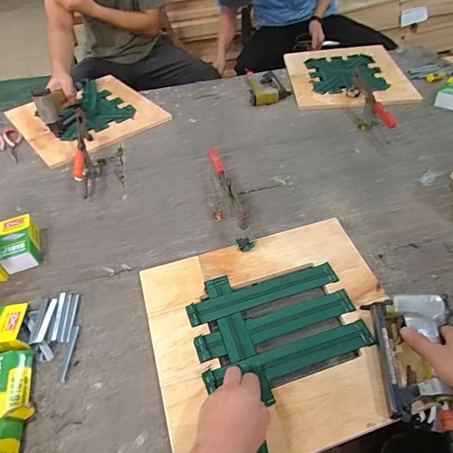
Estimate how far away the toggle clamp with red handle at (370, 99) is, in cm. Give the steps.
Edge pixels: (353, 72), (394, 128)
Real size across the line of sight ≈ 20.8 cm
Size in the image = √((394 - 353)² + (128 - 72)²) = 69 px
Focal length ≈ 360 px
Distance = focal length × real size / size in the image = 360 × 20.8 / 69 = 108.5 cm
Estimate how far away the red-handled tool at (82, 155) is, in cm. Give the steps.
Edge pixels: (77, 106), (84, 198)
Real size across the line of sight ≈ 25.5 cm
Size in the image = √((84 - 77)² + (198 - 106)²) = 92 px
Distance = focal length × real size / size in the image = 360 × 25.5 / 92 = 99.8 cm
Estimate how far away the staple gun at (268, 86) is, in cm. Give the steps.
Edge pixels: (248, 91), (290, 91)
Real size across the line of sight ≈ 15.0 cm
Size in the image = 290 - 248 = 42 px
Distance = focal length × real size / size in the image = 360 × 15.0 / 42 = 128.6 cm
